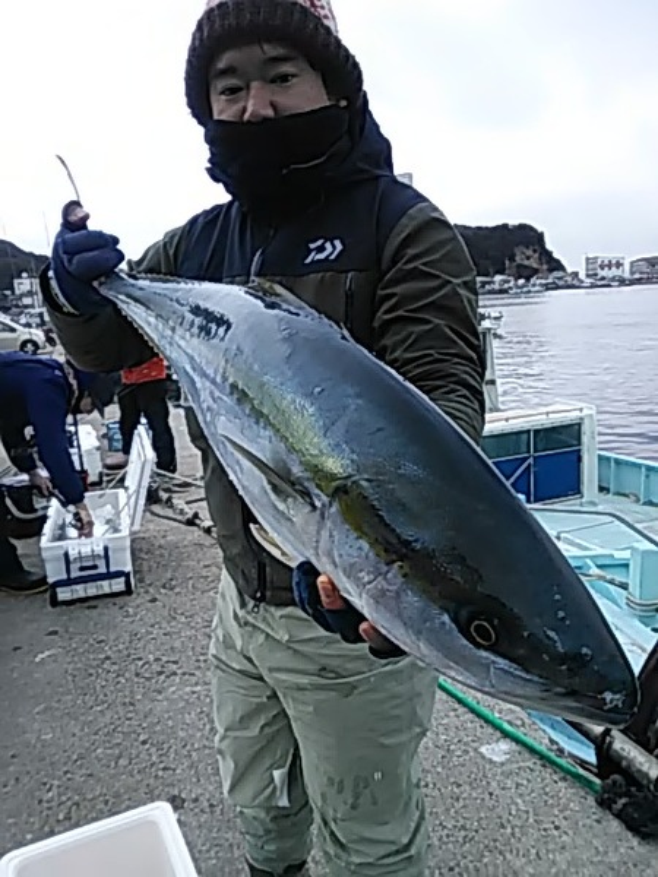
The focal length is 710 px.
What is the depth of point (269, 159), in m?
0.858
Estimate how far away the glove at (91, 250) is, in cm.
86.0
